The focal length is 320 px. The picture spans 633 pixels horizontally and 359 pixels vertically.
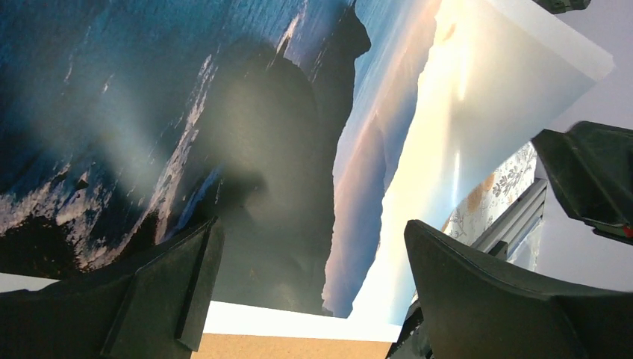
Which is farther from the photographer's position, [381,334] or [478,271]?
[381,334]

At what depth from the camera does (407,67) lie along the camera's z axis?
0.766ft

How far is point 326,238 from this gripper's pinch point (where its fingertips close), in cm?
6.3

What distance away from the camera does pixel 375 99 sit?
0.710ft

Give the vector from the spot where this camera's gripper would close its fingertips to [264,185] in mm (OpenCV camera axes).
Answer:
(-26, -18, 19)

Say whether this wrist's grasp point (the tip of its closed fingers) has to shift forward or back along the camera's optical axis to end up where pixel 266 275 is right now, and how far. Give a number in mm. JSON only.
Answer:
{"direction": "forward", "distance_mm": 31}

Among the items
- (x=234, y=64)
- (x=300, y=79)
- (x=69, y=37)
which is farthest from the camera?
(x=300, y=79)

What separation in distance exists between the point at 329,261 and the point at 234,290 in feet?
0.229

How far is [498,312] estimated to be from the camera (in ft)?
0.239

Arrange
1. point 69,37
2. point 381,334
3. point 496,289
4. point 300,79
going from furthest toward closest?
point 381,334 → point 300,79 → point 69,37 → point 496,289

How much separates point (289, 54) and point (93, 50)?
85 millimetres

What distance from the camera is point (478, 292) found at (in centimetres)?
8.2

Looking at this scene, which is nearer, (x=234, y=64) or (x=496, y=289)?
(x=496, y=289)

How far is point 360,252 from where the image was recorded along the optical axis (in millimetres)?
236

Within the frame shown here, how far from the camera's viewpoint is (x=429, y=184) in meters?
0.289

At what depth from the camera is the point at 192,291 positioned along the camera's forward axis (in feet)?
0.371

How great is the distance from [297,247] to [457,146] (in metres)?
0.206

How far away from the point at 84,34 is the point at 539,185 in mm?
682

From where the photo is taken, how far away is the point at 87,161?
11.4cm

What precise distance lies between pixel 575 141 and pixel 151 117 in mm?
259

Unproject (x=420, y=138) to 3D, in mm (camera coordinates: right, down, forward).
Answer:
(84, -36, 264)

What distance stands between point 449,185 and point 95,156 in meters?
0.292

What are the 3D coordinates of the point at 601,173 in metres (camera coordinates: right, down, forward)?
(0.191, -0.007, 0.214)

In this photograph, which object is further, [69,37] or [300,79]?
[300,79]

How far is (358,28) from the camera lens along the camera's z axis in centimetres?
19.3

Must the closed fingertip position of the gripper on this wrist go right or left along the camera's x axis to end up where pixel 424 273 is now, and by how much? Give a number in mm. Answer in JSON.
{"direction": "right", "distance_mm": 43}

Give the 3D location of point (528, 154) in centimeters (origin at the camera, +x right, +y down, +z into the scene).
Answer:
(32.2, -4.4, 48.7)
